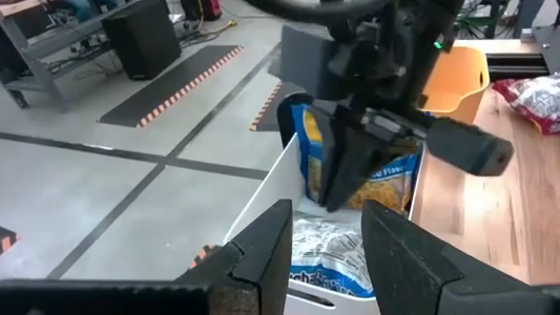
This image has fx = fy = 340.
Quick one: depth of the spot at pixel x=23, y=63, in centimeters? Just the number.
291.9
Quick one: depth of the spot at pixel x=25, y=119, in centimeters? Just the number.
295.6
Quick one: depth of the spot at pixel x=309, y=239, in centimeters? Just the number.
28.0
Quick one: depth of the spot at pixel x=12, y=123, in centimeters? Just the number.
294.9
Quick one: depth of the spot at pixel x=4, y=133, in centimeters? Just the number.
280.8
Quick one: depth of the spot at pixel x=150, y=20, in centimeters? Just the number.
307.0
